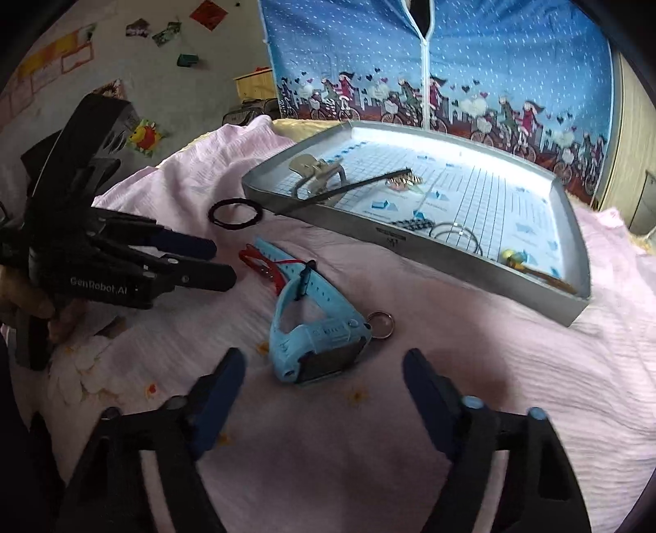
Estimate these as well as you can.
Pixel (511, 145) or pixel (312, 397): which one is farther away from the camera? Answer: Pixel (511, 145)
How far would I have to move to get from pixel (317, 105) to pixel (511, 145) in a straight line? Answer: ~84.8 centimeters
What's the depth to pixel (474, 245)? Answer: ~18.8 centimeters
Which has the larger depth value, pixel (317, 105) or pixel (231, 101)? Answer: Pixel (231, 101)
Can you measure pixel (474, 245) to pixel (423, 231)? Answer: ~4.8 centimeters
